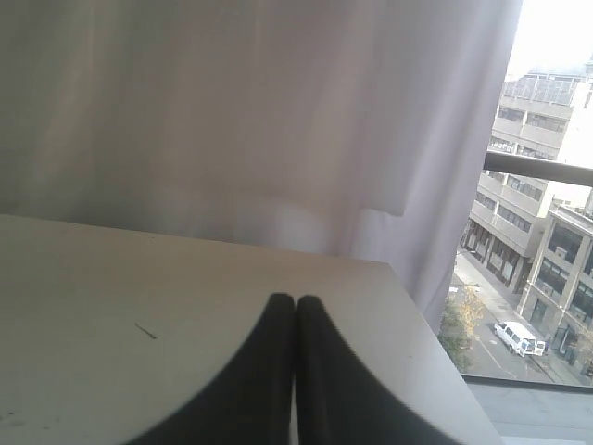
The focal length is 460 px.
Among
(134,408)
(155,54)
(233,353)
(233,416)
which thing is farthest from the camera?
(155,54)

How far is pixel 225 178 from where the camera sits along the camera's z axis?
0.708m

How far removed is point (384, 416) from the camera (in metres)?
0.065

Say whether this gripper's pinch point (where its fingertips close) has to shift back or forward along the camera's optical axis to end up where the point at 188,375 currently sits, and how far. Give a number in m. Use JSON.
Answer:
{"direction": "forward", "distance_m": 0.301}

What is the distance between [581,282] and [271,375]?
164.5 cm

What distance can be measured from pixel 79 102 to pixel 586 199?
132.4cm

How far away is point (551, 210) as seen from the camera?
1.357 m

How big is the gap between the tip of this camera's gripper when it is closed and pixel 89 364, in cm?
36.9

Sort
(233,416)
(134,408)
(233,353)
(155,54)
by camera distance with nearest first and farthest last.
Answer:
(233,416) < (134,408) < (233,353) < (155,54)

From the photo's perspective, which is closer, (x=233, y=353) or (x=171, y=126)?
(x=233, y=353)

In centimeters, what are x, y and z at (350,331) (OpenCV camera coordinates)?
(6.4, 15.1, 53.3)

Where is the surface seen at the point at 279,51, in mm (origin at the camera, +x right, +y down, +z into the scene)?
(-23, -213, 652)

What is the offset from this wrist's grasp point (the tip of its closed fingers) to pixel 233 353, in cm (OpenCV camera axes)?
(-6.2, 12.2, 34.2)

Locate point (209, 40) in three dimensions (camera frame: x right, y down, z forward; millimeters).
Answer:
(-120, -225, 643)

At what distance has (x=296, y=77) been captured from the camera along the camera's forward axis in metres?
0.664

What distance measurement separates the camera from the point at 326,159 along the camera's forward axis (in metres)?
0.705

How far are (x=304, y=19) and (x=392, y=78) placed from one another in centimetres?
15.2

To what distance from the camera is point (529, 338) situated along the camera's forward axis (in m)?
1.546

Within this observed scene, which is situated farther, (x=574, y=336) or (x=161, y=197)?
(x=574, y=336)

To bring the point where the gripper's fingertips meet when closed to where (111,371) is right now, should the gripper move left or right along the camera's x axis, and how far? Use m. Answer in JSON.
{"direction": "left", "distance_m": 0.164}

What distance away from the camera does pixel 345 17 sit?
64.1 cm

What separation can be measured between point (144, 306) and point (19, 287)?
5.58 inches

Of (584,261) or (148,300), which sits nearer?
(148,300)

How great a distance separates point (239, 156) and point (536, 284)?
3.918ft

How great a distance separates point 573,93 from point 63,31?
1043 mm

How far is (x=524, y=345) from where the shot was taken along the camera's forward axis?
1555 millimetres

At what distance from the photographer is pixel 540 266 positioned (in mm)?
1437
